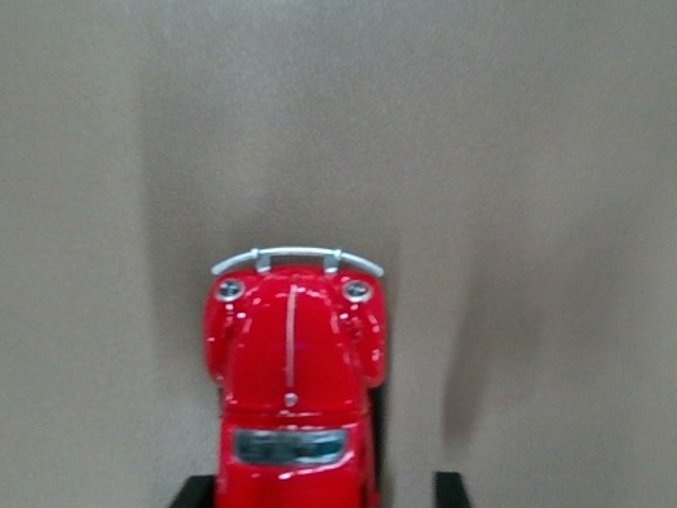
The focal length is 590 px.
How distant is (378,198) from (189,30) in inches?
2.57

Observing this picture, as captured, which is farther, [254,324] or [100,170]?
[100,170]

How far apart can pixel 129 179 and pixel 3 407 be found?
7.7 cm

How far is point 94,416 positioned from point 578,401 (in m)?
0.14

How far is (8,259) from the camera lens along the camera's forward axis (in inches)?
6.47

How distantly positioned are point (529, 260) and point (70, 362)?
13.3 centimetres

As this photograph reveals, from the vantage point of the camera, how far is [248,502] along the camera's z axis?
0.13 m

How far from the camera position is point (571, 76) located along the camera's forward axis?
15.4 centimetres

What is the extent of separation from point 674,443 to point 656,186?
3.02 inches

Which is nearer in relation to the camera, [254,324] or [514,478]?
[254,324]

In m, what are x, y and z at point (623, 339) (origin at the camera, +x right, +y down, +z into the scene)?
(0.082, 0.024, 0.163)

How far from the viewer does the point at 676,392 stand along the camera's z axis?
16.5 centimetres

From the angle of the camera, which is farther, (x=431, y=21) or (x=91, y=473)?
(x=91, y=473)

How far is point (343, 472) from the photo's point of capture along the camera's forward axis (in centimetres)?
13.5

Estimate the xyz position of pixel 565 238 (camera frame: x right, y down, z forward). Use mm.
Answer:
(63, -4, 160)

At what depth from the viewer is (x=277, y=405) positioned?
136 millimetres

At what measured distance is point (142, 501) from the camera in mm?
174

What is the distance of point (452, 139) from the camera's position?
157mm

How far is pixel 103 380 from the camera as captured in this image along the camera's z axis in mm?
169

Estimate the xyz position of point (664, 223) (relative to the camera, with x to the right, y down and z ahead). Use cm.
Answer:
(9.0, -0.9, 15.8)

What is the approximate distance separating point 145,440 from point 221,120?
9.4cm
